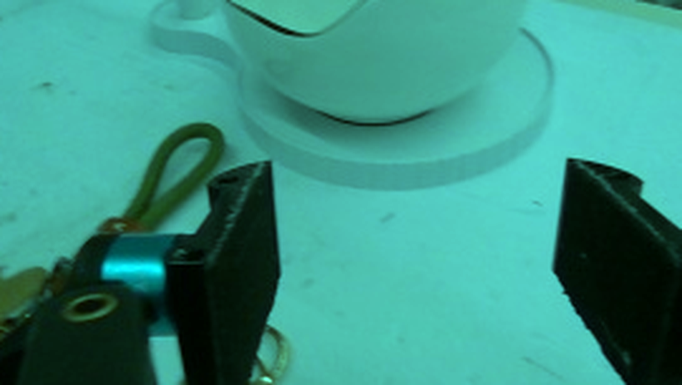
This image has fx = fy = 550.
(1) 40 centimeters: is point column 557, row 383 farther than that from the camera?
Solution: No.
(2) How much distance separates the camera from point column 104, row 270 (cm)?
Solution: That's 8.3 centimeters.
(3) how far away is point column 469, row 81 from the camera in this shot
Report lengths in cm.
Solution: Its depth is about 23.3 centimeters.
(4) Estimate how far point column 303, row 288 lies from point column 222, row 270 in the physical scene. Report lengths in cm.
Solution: It comes to 12.7 centimeters.
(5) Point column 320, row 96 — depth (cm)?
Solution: 23.2 centimeters, roughly.
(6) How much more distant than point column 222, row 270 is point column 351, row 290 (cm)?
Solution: Point column 351, row 290 sits 12.1 centimeters further back.
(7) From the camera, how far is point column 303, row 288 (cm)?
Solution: I'd say 20.6 centimeters.
